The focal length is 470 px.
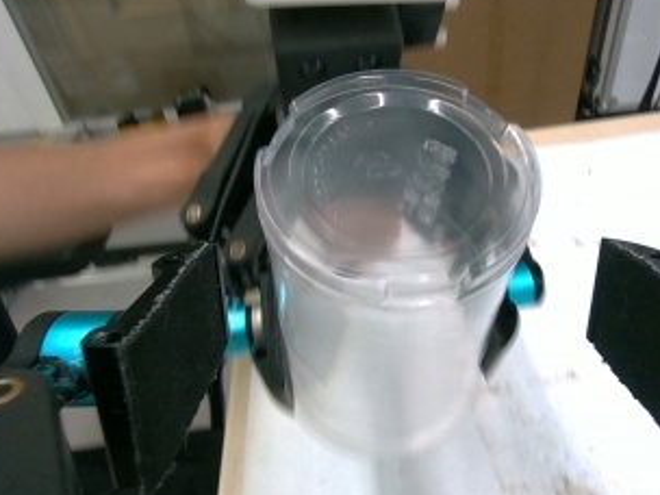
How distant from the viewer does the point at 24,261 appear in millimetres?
392

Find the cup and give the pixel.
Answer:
(391,255)

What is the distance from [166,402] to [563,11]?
197.8cm

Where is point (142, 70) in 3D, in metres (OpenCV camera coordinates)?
(-0.810, -0.768, 2.084)

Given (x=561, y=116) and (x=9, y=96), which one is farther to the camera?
(x=9, y=96)

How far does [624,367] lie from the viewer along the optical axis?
86mm

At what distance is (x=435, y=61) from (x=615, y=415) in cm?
171.6

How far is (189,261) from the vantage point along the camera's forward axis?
0.089 metres

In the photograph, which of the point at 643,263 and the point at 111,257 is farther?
the point at 111,257

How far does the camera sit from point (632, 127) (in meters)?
0.583

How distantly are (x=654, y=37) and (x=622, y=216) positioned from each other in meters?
1.820

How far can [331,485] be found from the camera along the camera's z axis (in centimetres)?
26.0

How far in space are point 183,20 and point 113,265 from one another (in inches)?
46.30

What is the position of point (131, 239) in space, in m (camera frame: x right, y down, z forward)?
(-0.562, -0.022, 1.376)

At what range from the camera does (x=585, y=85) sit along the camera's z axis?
182.7 centimetres

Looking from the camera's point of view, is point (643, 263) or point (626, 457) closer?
point (643, 263)

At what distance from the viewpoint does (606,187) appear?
0.457 m

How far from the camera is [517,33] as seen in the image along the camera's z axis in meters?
1.677
